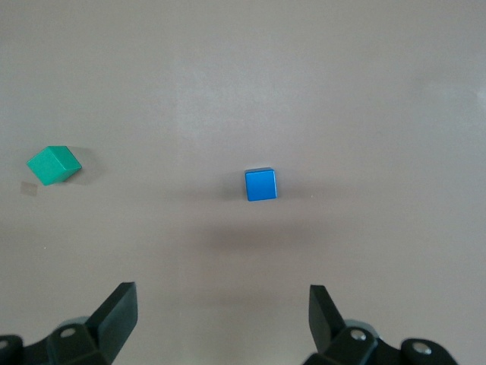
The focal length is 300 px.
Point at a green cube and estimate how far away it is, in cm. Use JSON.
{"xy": [55, 163], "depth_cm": 48.5}
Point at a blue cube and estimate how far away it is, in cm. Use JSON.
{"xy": [260, 180], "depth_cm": 49.9}
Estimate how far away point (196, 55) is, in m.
0.508
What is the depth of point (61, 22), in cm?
49.8
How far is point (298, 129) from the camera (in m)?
0.529
